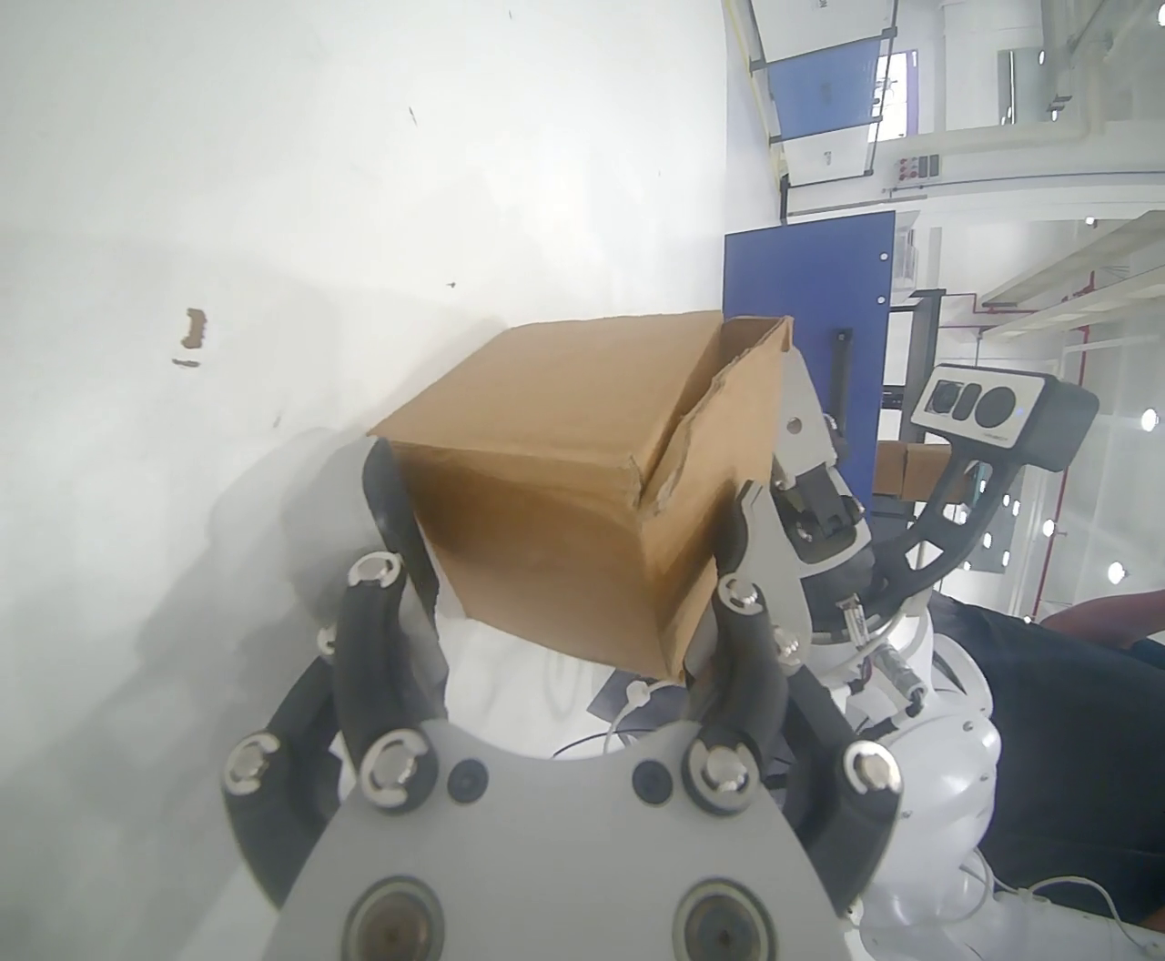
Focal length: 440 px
Query: Tell me the distance from the camera to the carton. I need it in inches. Return JSON.
Result: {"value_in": 4.1}
Query: Width of the carton greater than 2.2 inches? Return JSON.
Result: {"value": true}
Query: Let me know the depth of the small cardboard scrap. I need it in inches. Return JSON.
Result: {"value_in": 3.4}
